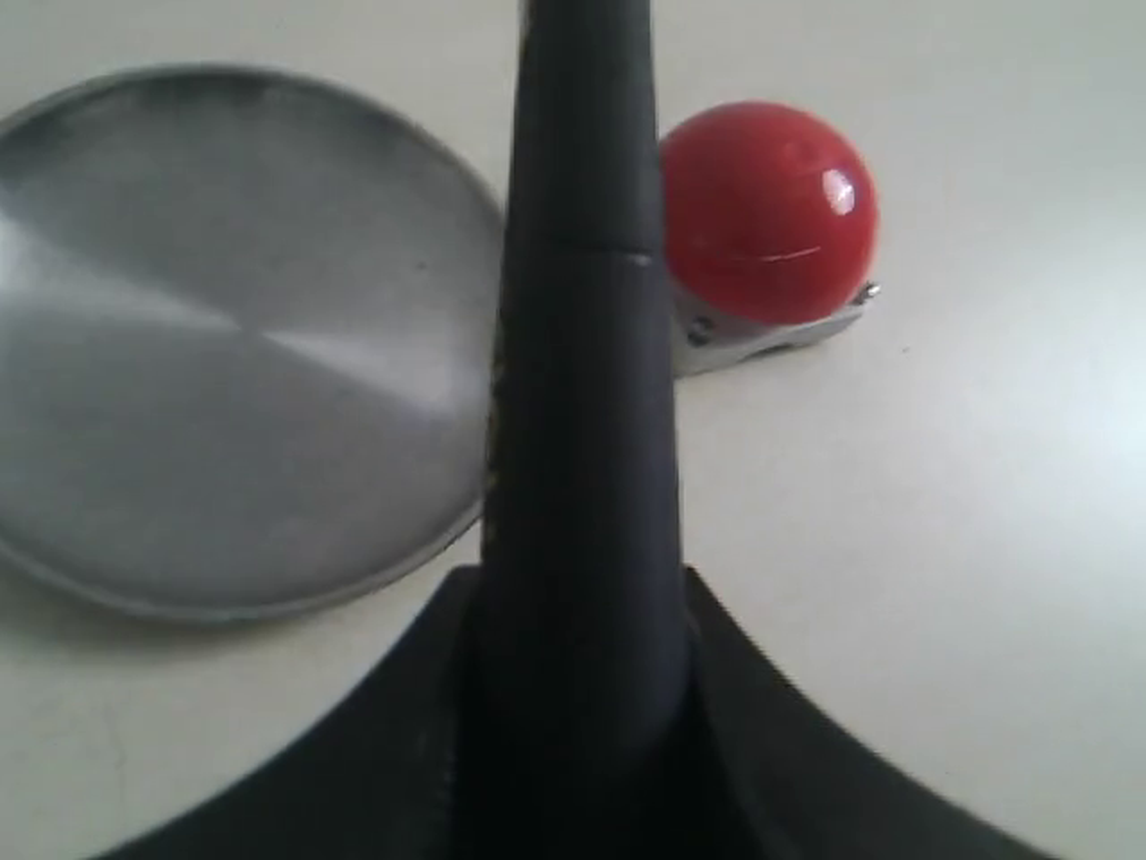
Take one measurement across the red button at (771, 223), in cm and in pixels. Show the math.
Actual span ≈ 9.1 cm
Edges: (763, 103), (780, 348)
Apparent span = √((780 − 763)² + (348 − 103)²) = 246 px
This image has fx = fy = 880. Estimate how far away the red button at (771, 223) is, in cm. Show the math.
Distance from the camera = focal length × actual span / apparent span = 880 × 9.1 / 246 = 32.6 cm
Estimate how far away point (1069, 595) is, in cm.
35.2
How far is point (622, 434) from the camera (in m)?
0.094
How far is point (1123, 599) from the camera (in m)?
0.357
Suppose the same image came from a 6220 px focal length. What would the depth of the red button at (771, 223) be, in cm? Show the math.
Distance from the camera = focal length × actual span / apparent span = 6220 × 9.1 / 246 = 230.1 cm
